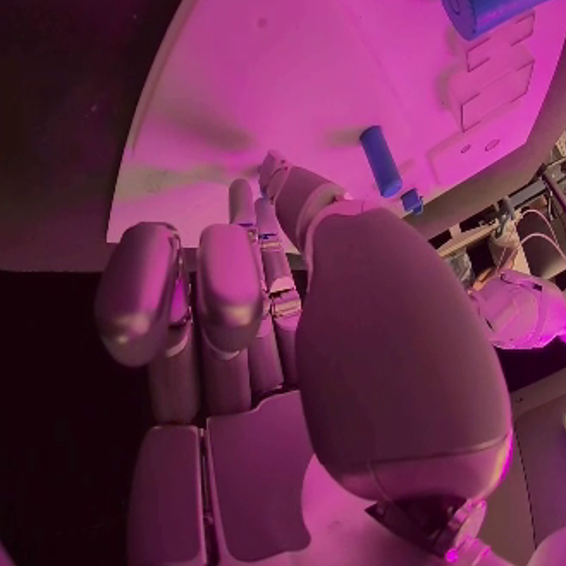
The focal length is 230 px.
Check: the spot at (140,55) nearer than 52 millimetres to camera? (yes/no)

No.

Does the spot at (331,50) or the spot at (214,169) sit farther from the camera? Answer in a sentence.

The spot at (214,169) is further away.

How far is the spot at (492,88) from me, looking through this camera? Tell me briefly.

Depth: 96 millimetres.

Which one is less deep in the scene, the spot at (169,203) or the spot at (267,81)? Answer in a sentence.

The spot at (267,81) is the nearer one.

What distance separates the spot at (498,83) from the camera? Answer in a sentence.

I'd say 90 millimetres.

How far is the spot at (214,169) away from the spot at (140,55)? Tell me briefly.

Straight line: 83 millimetres.

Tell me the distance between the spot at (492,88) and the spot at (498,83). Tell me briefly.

Roughly 6 millimetres in a straight line.

